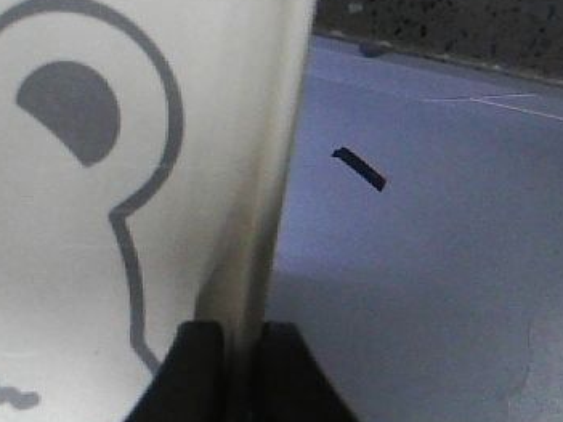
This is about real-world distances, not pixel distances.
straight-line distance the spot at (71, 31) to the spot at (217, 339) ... 5.6 cm
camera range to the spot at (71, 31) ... 12.7 cm
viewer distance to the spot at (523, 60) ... 21.4 cm
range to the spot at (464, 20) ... 21.3 cm
